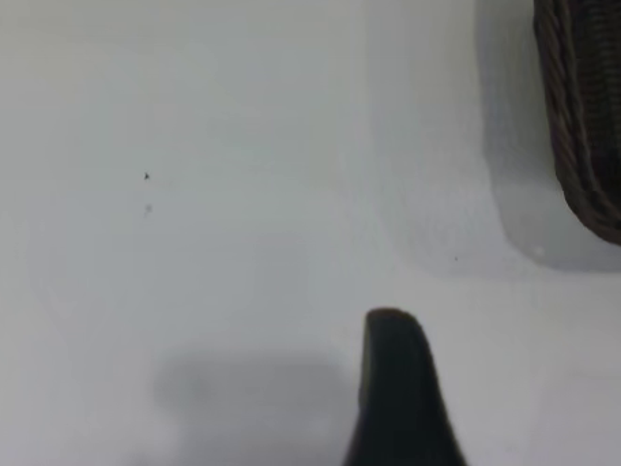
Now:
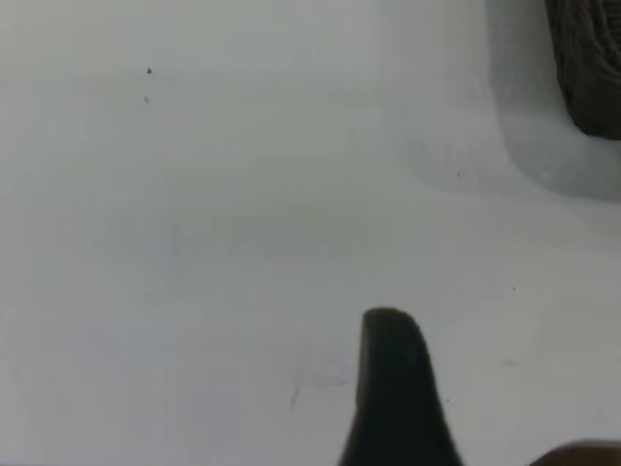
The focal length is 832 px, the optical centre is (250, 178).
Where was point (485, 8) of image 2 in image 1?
[476, 60]
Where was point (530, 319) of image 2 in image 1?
[524, 407]
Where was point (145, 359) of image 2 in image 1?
out of view
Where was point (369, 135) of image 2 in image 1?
[364, 221]
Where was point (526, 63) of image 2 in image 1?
[519, 122]
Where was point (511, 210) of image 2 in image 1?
[505, 292]
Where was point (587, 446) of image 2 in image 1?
out of view
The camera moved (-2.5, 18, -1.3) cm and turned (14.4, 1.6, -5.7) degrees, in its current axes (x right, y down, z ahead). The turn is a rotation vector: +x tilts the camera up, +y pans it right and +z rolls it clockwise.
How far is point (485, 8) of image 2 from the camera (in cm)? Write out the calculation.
In image 1: (476, 60)
Lens distortion: small
Without the rotation = (476, 60) rotated by (-14.4, -1.6, 5.7) degrees = (451, 292)
Shift in y = 292 - 8 = 284 px
Pixels from centre = 292 - 178 = 114 px
Depth = (focal length × move down - pixels from centre × move ahead) / shift = (832 × 18 - 114 × (-1.3)) / 284 = (14976 - (-148.2)) / 284 = 15124.2 / 284 = 53.3 cm
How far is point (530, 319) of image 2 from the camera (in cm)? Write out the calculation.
In image 1: (524, 407)
Lens distortion: small
Without the rotation = (524, 407) rotated by (-14.4, -1.6, 5.7) degrees = (491, 680)
Shift in y = 680 - 319 = 361 px
Pixels from centre = 680 - 178 = 502 px
Depth = (focal length × move down - pixels from centre × move ahead) / shift = (832 × 18 - 502 × (-1.3)) / 361 = (14976 - (-652.6)) / 361 = 15628.6 / 361 = 43.3 cm
